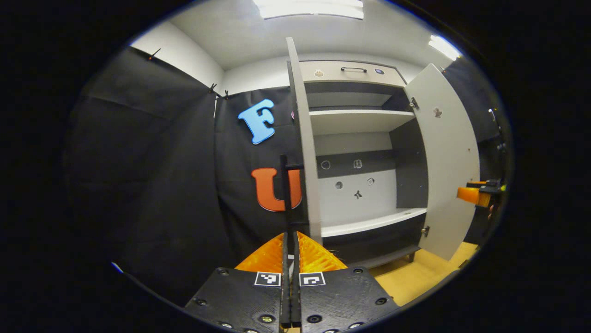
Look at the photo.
Question: Guess how far the spot at (258, 68) is from the lens. [cm] Use a full sentence.
Answer: Along the camera's viewing axis, the spot at (258, 68) is 117.2 centimetres out.

Question: Camera-to-spot at (240, 95) range in cm? Use a full sentence.
Answer: From the lens, the spot at (240, 95) is about 89.4 centimetres away.

Question: How far away from the viewer does the spot at (210, 112) sit in cm? Use a full sentence.
Answer: From where the picture was taken, the spot at (210, 112) is about 86.5 centimetres away.

Question: Depth to the spot at (179, 173), please. [cm] Tell me briefly.
Answer: The depth of the spot at (179, 173) is 57.8 centimetres.

